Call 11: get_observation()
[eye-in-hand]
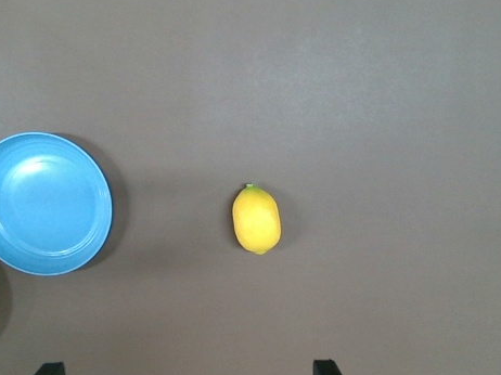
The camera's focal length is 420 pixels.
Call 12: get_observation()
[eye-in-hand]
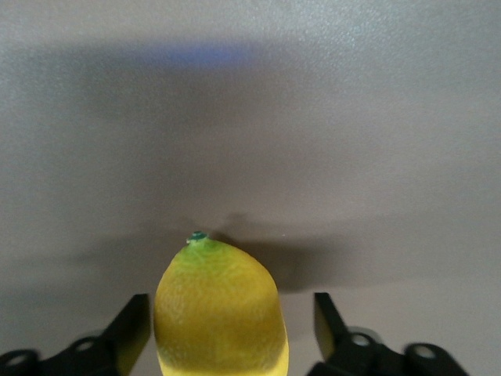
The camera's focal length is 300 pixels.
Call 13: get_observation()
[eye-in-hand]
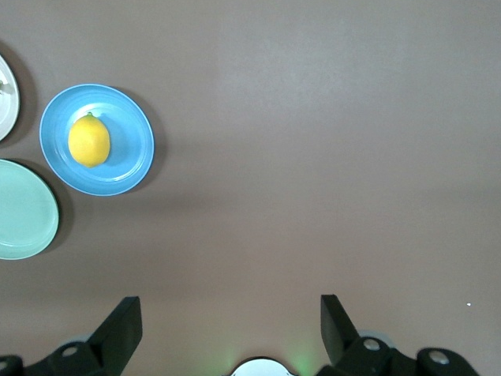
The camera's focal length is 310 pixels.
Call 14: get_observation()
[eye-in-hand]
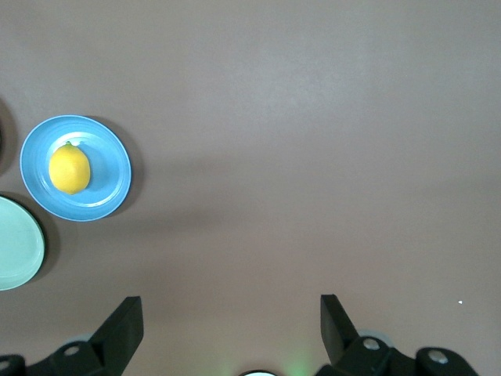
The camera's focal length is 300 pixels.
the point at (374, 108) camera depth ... 57.8 centimetres
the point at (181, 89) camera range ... 55.7 centimetres
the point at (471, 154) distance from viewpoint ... 60.5 centimetres
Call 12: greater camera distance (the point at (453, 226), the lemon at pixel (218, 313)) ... The point at (453, 226)
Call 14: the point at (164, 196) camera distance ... 60.1 centimetres
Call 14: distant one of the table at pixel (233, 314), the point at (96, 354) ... The table at pixel (233, 314)
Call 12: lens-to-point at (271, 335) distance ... 13.1 centimetres
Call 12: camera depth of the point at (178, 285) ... 13.0 centimetres
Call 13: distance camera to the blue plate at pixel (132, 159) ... 56.9 centimetres
